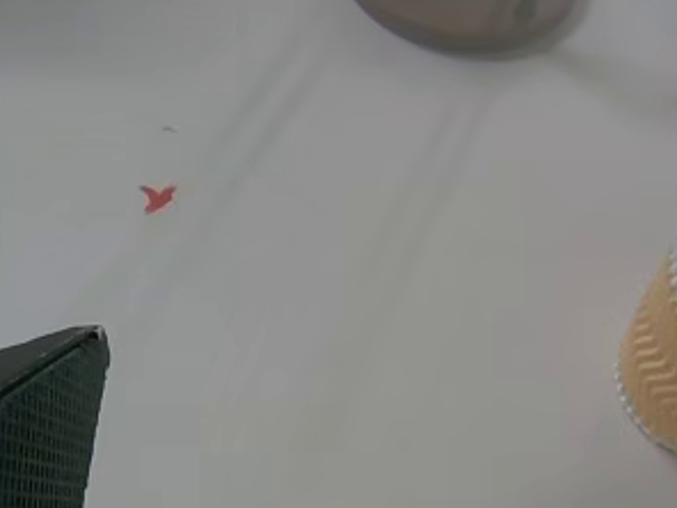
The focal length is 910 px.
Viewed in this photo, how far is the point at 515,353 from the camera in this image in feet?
0.978

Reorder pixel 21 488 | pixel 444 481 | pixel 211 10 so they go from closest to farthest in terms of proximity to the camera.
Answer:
pixel 21 488, pixel 444 481, pixel 211 10

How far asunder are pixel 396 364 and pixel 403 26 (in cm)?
14.5

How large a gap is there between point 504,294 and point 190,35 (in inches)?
6.23

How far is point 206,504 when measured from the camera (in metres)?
0.265

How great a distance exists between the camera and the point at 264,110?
34.0 cm

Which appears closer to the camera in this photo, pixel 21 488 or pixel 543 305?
pixel 21 488

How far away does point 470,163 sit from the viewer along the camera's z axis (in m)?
0.335

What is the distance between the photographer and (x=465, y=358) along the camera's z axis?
0.971 feet

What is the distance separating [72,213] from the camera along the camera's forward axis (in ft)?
1.019

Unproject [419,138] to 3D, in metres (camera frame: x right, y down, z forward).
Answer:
(0.030, -0.043, 0.339)

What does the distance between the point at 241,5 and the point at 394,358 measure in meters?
0.162

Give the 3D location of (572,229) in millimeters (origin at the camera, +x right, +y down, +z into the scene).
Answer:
(84, -8, 323)

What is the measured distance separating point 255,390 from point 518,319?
9.1cm

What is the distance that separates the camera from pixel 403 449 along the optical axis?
279mm

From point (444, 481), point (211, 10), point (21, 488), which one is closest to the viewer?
point (21, 488)

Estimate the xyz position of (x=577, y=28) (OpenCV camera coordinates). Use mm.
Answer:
(98, -92, 374)

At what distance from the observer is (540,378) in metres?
0.295

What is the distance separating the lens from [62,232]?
12.07 inches

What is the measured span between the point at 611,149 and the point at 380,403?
0.449 ft

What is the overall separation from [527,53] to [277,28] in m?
0.100

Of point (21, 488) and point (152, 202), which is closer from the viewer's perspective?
point (21, 488)
